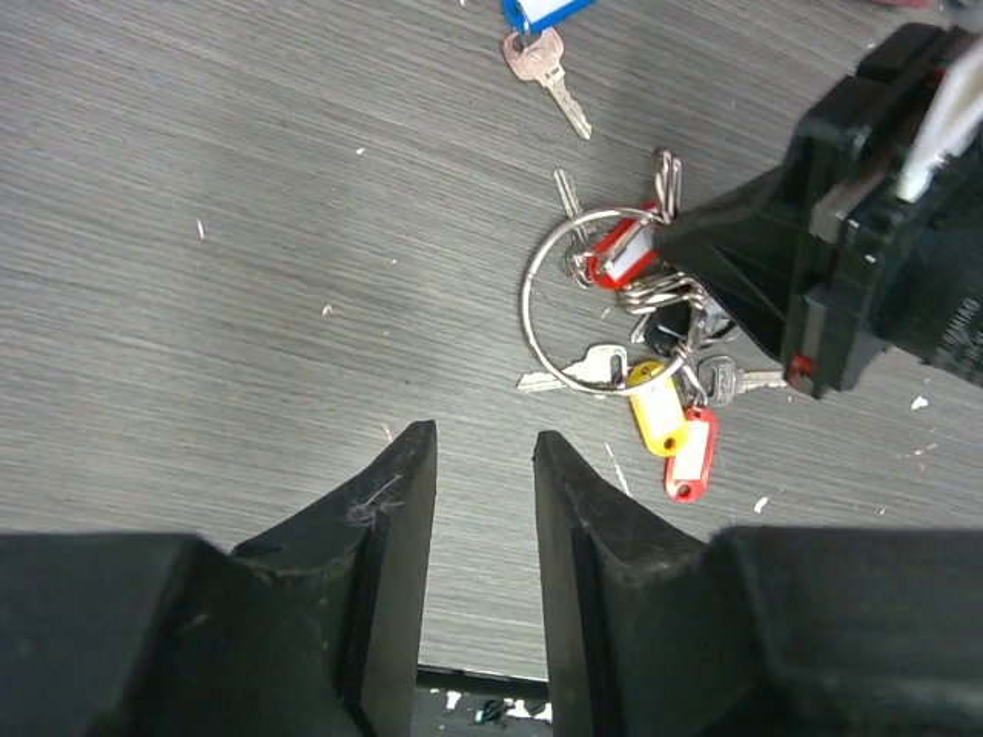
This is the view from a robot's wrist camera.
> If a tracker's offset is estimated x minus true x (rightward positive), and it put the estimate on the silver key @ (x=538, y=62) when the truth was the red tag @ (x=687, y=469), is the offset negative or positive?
Negative
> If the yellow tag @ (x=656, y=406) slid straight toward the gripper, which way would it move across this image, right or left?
Left
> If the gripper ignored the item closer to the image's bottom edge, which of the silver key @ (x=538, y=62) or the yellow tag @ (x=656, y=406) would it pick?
The silver key
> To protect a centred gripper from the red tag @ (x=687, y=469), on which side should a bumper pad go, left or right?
Right
